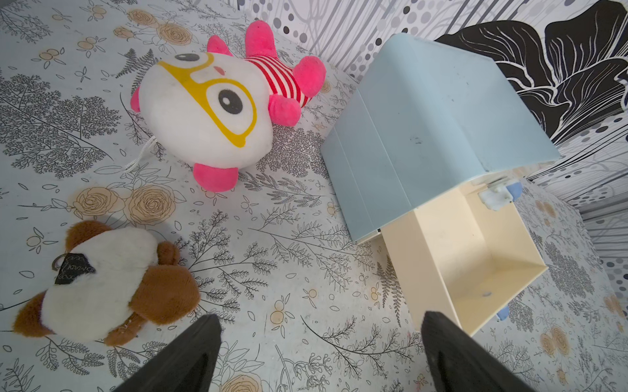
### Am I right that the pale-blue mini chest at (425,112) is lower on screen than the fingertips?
no

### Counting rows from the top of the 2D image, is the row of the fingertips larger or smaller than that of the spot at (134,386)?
smaller

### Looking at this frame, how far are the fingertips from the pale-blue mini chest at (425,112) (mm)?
156mm

